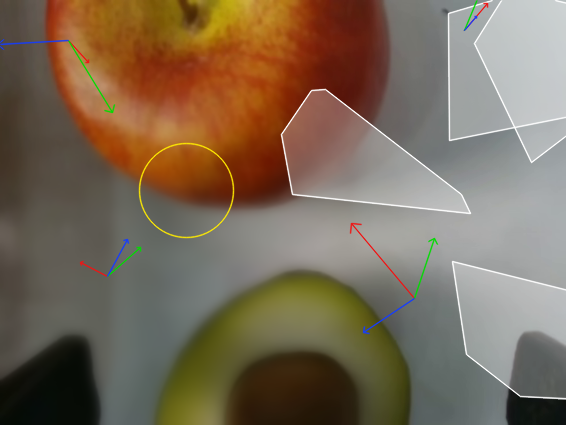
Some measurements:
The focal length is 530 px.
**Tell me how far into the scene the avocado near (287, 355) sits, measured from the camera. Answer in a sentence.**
The avocado near (287, 355) has a depth from the camera of 129 mm.

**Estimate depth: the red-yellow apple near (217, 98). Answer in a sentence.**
Looking through the camera, the red-yellow apple near (217, 98) is about 103 mm away.

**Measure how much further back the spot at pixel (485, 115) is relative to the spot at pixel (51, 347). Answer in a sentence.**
The extra depth of the spot at pixel (485, 115) over the spot at pixel (51, 347) is 53 mm.

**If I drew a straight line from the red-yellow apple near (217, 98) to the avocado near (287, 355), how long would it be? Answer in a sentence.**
The estimated distance from the avocado near (287, 355) to the red-yellow apple near (217, 98) is 64 mm.

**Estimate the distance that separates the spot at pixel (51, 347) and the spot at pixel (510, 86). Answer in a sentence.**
The actual distance between the spot at pixel (51, 347) and the spot at pixel (510, 86) is close to 144 mm.

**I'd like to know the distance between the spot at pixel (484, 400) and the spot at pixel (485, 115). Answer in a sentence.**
In the real scene, the spot at pixel (484, 400) and the spot at pixel (485, 115) are separated by 86 mm, point to point.

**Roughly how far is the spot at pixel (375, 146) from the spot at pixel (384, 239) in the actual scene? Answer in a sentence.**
Between the spot at pixel (375, 146) and the spot at pixel (384, 239), the distance is 29 mm.

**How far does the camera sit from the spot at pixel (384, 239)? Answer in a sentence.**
The scene depth at the spot at pixel (384, 239) is 167 mm.

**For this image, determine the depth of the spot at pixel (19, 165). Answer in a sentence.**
The camera is separated from the spot at pixel (19, 165) by 182 mm.

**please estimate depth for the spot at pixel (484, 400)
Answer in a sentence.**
The camera sees the spot at pixel (484, 400) at a depth of 162 mm.

